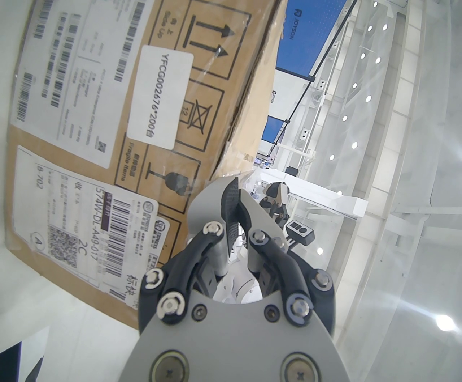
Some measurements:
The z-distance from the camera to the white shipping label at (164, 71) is 0.09 m.
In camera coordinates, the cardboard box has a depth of 0.08 m.
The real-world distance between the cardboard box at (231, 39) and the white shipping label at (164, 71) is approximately 0.04 m.
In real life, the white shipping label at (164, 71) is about 0.05 m long.
